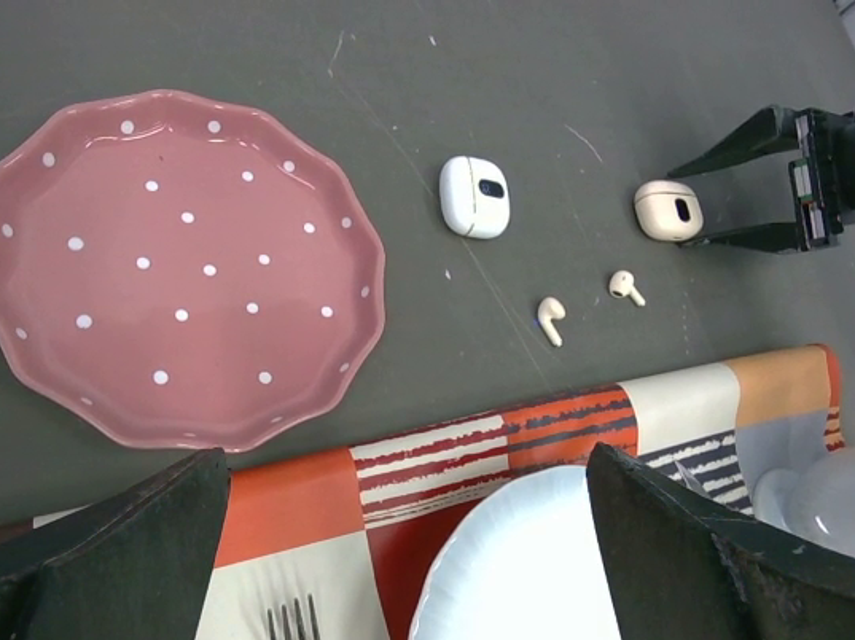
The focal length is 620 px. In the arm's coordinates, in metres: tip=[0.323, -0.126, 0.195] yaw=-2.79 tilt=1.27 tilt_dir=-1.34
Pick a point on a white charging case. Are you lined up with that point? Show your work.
White charging case: pixel (473, 183)
Where the gripper would land, going straight down: (279, 544)
Gap right in the picture ≈ 0.099 m
Gap up in the picture ≈ 0.221 m
Picture right, in the arm's axes = (cos(yaw), sin(yaw)) = (cos(-2.79), sin(-2.79)) = (-0.939, -0.344)
Picture up, in the arm's axes = (-sin(yaw), cos(yaw)) = (0.344, -0.939)
Move = gap right × picture right + gap up × picture up = 0.099 × (-0.939, -0.344) + 0.221 × (0.344, -0.939) = (-0.017, -0.242) m
Goal = tip + move = (0.323, -0.126) + (-0.017, -0.242) = (0.306, -0.368) m
Length of the move = √((-0.017)² + (-0.242)²) = 0.243 m
Lined up (within 0.02 m)? 0.243 ≥ 0.02, so no
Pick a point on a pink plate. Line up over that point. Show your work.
Pink plate: pixel (175, 269)
Where the gripper would land, going straight down: (279, 544)
Gap right in the picture ≈ -0.064 m
Gap up in the picture ≈ 0.132 m
Picture right, in the arm's axes = (cos(yaw), sin(yaw)) = (cos(-2.79), sin(-2.79)) = (-0.939, -0.344)
Picture up, in the arm's axes = (-sin(yaw), cos(yaw)) = (0.344, -0.939)
Move = gap right × picture right + gap up × picture up = -0.064 × (-0.939, -0.344) + 0.132 × (0.344, -0.939) = (0.106, -0.102) m
Goal = tip + move = (0.323, -0.126) + (0.106, -0.102) = (0.429, -0.228) m
Length of the move = √(0.106² + (-0.102)²) = 0.147 m
Already lined up (within 0.02 m)? 0.147 ≥ 0.02, so no
